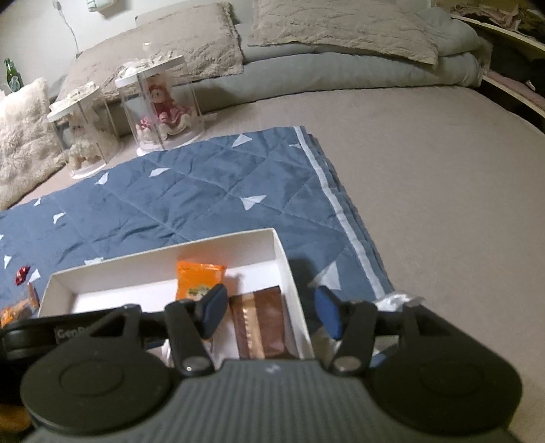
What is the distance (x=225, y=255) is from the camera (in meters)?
0.277

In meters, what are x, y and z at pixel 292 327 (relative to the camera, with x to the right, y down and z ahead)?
(0.019, 0.099, 0.222)

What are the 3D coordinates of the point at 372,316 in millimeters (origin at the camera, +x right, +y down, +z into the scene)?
(36, 33, 81)

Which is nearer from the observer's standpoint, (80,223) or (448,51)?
(80,223)

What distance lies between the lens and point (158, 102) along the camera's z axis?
0.509 metres

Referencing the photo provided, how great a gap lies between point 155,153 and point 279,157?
27.4cm

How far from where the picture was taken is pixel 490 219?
0.307 metres

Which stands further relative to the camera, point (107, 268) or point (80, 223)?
point (80, 223)

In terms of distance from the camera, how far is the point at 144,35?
2.153 ft

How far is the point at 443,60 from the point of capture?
68.0 cm

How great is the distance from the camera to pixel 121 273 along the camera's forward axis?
0.270 metres

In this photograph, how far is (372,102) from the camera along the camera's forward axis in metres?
0.653

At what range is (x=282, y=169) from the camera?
1.364 ft

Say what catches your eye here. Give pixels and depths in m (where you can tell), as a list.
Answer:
- red candy (22,275)
- brown bar (261,323): 0.225 m
- blue quilt (190,201): 0.387 m

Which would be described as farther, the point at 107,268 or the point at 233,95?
the point at 233,95

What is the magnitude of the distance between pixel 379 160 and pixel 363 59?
0.515m

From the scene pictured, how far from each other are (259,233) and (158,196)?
23.6cm

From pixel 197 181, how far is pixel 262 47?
553mm
